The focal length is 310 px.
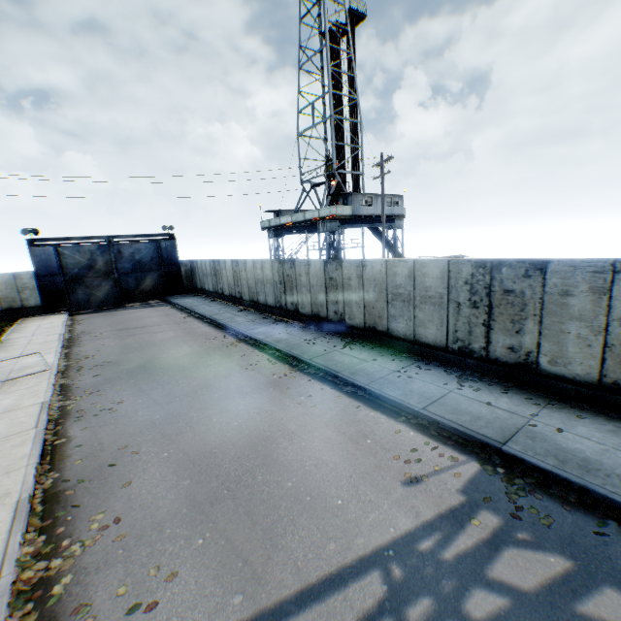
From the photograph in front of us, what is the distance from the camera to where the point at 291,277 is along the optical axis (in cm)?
1678

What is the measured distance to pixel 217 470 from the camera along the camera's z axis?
6.38 metres

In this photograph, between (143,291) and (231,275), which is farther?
(143,291)

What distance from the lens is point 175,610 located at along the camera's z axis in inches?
155

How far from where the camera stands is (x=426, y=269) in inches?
398

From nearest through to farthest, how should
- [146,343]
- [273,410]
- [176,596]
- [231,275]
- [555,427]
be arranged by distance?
[176,596] < [555,427] < [273,410] < [146,343] < [231,275]

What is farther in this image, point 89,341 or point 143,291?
point 143,291

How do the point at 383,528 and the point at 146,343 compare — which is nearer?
the point at 383,528

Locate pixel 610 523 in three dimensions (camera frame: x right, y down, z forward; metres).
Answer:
(4.50, 3.19, 4.65)

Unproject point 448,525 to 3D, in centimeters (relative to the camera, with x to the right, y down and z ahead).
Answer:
(214, 333, 480)

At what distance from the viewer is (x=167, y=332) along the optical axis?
1780cm

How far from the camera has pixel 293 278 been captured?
16.6 meters

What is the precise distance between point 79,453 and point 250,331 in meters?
9.29

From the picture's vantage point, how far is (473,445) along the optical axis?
651 centimetres

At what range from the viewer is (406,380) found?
9258mm

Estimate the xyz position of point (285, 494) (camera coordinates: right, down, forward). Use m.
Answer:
(-0.45, 3.33, 5.63)

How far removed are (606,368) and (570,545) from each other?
4.40 meters

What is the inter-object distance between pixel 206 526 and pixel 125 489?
210 centimetres

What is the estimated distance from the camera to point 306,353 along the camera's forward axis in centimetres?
1215

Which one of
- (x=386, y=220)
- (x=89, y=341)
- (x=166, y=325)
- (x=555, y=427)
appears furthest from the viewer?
(x=386, y=220)

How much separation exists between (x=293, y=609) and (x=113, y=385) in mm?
9855

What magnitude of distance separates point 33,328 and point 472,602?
26.4 metres

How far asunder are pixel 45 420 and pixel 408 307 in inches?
450
